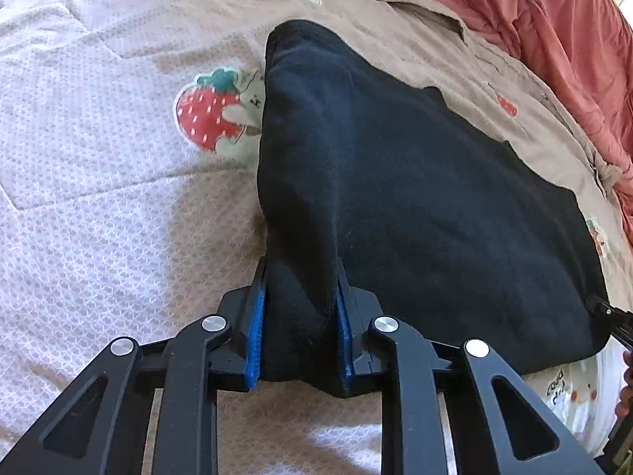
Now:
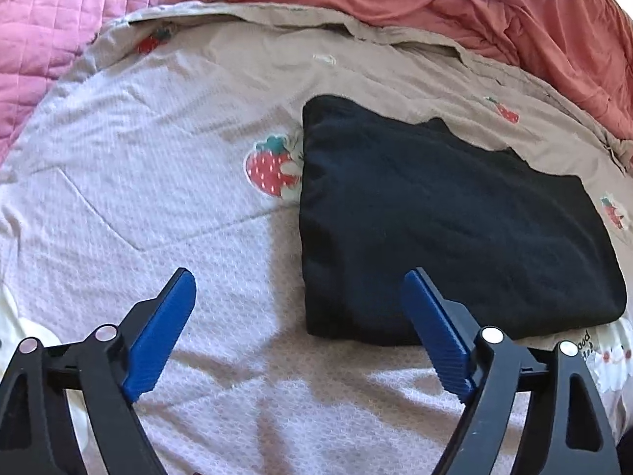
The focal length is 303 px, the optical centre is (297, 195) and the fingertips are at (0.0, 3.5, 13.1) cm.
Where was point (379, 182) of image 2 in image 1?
[359, 150]
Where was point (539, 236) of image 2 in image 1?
[535, 253]
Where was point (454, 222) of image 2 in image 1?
[447, 222]
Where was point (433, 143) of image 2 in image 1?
[429, 113]
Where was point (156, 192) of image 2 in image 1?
[56, 128]
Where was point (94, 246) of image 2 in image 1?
out of view
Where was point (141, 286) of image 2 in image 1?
[10, 261]
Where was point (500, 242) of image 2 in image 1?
[497, 256]
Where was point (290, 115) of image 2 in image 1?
[250, 47]
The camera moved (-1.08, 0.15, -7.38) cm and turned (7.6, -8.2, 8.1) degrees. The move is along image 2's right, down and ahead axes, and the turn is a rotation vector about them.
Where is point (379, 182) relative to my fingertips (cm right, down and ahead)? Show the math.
In image 1: (359, 150)
Lens distortion: too large to triangulate
Estimated depth ≈ 23.2 cm
Right of the camera ≈ 6.5 cm
Down from the camera ≈ -1.0 cm
Offset = (right, down, depth) - fingertips = (6.5, -1.0, 23.2) - (0.0, 3.5, 13.1) = (6.5, -4.5, 10.1) cm
Between the fingers? no
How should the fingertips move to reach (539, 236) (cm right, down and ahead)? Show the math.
In image 1: (535, 253)
Lens distortion: large, but it mostly cancels out here
Without the rotation = (535, 253) rotated by (-7.6, 8.2, -8.1) degrees = (634, 263)
Shift in x = 634 - 539 = 95 px
Pixels from centre = 634 - 297 = 337 px
Depth = (focal length × move right - pixels from centre × move ahead) / shift = (303 × (-1.08) - 337 × (-7.38)) / 95 = (-327.24 - (-2487.06)) / 95 = 2159.82 / 95 = 22.7 cm
Right of the camera ≈ 24.1 cm
Down from the camera ≈ 4.1 cm
Offset = (right, down, depth) - fingertips = (24.1, 4.1, 22.7) - (0.0, 3.5, 13.1) = (24.1, 0.6, 9.6) cm
Between the fingers? no
